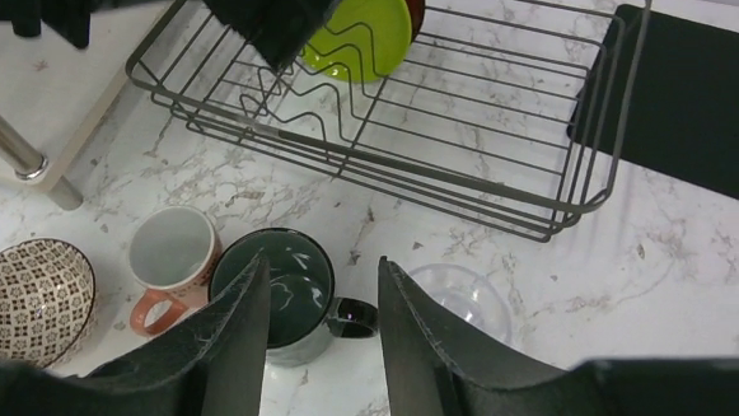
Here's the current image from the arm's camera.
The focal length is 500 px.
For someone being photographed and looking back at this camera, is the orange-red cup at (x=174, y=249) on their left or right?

right

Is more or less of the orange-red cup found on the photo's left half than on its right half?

more

